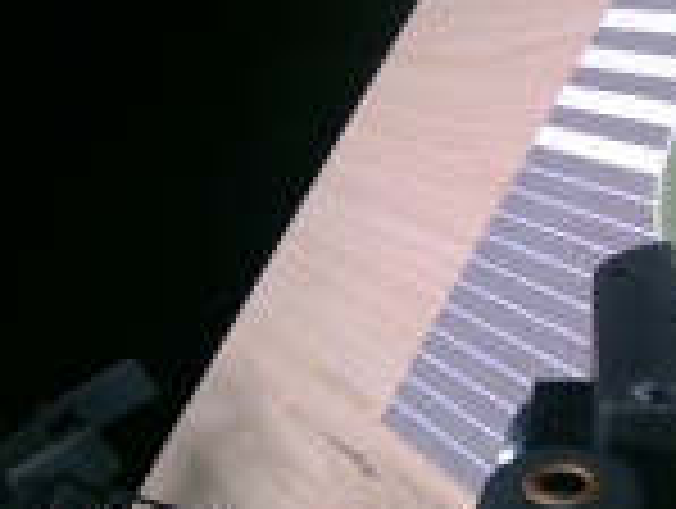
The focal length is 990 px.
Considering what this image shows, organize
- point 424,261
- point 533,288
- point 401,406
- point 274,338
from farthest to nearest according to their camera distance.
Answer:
point 274,338, point 424,261, point 401,406, point 533,288

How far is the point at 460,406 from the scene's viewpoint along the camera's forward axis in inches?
17.07

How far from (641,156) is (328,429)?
0.21 m

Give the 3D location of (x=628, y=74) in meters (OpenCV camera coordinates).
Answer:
(0.133, -0.083, 0.440)

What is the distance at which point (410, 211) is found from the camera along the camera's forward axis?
0.54m

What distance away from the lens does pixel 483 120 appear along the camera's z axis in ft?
1.71

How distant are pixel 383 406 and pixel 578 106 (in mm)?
171

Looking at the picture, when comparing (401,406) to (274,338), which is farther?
(274,338)

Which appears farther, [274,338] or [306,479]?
[274,338]

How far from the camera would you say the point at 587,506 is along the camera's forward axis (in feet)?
0.22

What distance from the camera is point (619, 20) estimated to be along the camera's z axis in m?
0.47

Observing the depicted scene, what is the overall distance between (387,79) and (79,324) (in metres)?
0.71

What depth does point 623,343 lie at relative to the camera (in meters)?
0.08

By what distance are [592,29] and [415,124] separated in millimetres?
132

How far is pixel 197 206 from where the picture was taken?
126.2 centimetres

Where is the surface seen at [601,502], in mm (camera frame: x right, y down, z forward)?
(18, 17, 66)

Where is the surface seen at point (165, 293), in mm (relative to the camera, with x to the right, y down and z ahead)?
(-198, 46, 1273)

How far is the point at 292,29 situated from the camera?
126.3 cm

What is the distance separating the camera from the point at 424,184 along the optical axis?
21.24 inches

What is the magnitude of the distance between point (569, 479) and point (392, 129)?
536mm

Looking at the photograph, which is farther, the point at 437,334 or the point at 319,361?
the point at 319,361

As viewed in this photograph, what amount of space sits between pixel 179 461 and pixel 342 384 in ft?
0.49

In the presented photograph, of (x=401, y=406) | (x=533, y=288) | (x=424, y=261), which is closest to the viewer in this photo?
(x=533, y=288)
